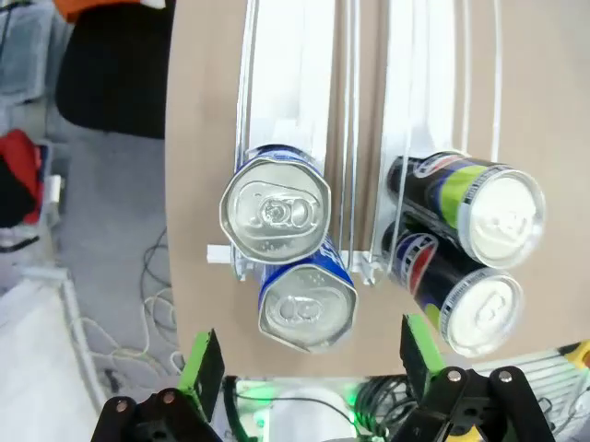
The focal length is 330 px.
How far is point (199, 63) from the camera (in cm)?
25.1
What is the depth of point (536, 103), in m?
0.28
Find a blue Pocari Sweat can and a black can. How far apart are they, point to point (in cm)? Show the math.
Blue Pocari Sweat can: at (308, 299), depth ~ 16.3 cm
Black can: at (470, 299), depth ~ 16.7 cm
Gap in the image plane ~ 9.0 cm
Depth gap = 16.7 - 16.3 = 0.4 cm
Total distance = sqrt(gap in the image plane**2 + depth gap**2) = sqrt(9.0**2 + 0.4**2) = 9.0 cm
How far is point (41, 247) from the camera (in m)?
1.19
